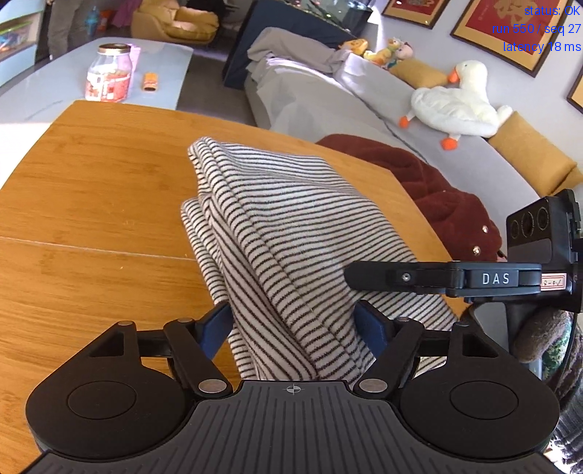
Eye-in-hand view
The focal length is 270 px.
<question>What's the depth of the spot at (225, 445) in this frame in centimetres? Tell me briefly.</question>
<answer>Close to 4.0 centimetres.</answer>
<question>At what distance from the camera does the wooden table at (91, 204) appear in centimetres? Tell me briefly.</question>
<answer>The wooden table at (91, 204) sits about 17.9 centimetres away.</answer>
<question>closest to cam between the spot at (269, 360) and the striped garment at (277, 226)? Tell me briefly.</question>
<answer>That's the spot at (269, 360).</answer>
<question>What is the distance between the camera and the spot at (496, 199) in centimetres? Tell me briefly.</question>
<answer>Its depth is about 84.1 centimetres.</answer>
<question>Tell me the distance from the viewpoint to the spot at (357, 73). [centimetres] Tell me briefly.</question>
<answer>Its depth is about 164.1 centimetres.</answer>
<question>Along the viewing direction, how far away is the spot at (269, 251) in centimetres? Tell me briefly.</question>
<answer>The depth is 12.6 centimetres.</answer>
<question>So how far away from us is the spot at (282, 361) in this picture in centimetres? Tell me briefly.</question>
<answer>About 11.3 centimetres from the camera.</answer>
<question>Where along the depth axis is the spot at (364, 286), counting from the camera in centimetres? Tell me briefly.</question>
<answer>The spot at (364, 286) sits about 14.0 centimetres away.</answer>
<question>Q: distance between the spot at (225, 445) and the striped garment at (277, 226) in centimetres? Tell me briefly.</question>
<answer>Straight line: 10.9 centimetres.</answer>
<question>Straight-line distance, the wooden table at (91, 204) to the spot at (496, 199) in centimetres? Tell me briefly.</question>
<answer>Straight line: 118.3 centimetres.</answer>
